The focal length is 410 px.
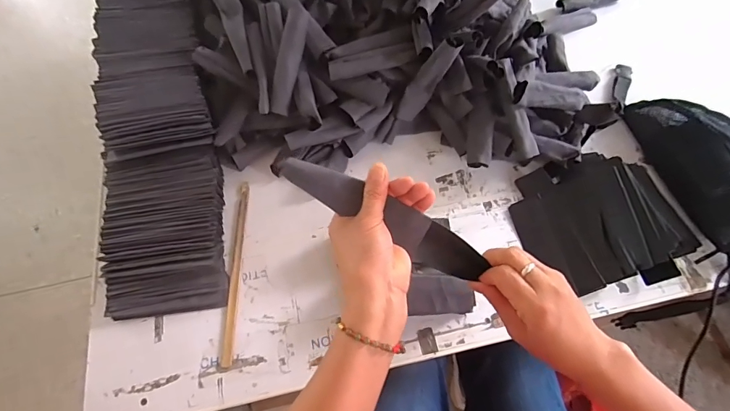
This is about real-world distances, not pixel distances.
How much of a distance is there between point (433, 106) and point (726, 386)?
1406 millimetres

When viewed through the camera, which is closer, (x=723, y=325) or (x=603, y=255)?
(x=603, y=255)

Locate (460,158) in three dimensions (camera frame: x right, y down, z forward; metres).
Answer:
(0.157, -0.077, 0.670)

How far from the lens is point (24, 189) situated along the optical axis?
152.1 centimetres

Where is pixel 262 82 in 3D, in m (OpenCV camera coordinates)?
(-0.154, -0.186, 0.610)

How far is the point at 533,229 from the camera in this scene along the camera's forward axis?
606 millimetres

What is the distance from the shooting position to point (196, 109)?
0.598 metres

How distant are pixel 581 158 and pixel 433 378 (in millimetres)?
406

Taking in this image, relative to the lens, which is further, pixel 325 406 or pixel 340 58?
pixel 340 58

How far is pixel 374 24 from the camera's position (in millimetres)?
657

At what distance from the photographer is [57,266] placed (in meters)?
1.446

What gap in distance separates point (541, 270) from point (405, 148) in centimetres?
36.5

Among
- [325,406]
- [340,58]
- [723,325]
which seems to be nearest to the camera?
[325,406]

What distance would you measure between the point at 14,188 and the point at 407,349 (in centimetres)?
171.5

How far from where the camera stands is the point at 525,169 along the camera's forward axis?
0.664 m

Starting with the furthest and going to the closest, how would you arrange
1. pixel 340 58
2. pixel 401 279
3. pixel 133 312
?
pixel 340 58, pixel 133 312, pixel 401 279

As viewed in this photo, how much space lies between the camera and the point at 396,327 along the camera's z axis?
35.8 cm

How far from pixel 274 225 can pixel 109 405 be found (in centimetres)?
30.2

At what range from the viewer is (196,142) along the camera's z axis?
60.3 centimetres

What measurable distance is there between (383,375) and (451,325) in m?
0.220

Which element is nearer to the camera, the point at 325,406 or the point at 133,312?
the point at 325,406

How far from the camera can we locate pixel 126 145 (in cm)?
59.5

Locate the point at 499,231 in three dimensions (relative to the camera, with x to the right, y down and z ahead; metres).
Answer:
(0.204, 0.039, 0.617)
